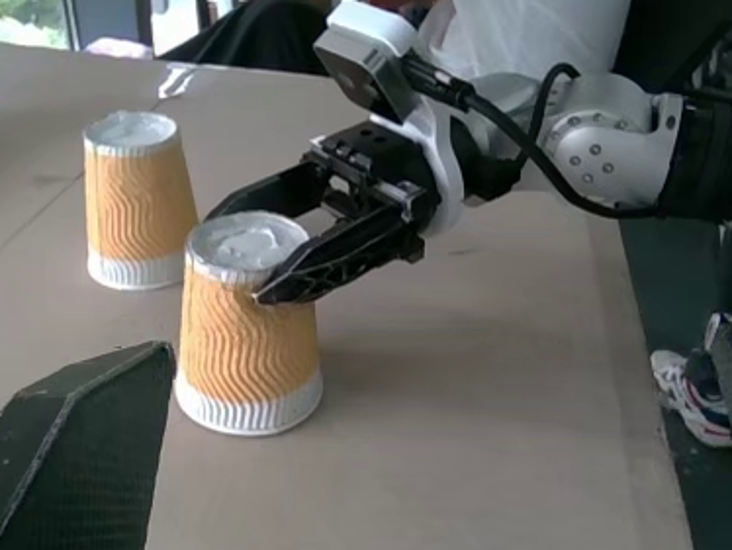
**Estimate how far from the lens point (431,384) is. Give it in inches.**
The depth is 15.3 in.

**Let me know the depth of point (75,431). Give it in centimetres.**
7.2 cm or so.

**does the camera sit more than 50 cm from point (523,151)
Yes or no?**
No

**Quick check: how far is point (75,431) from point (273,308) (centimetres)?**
I'd say 26.2 cm.

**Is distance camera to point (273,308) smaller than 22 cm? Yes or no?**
No

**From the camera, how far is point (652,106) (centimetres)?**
It's roughly 38.4 cm from the lens.

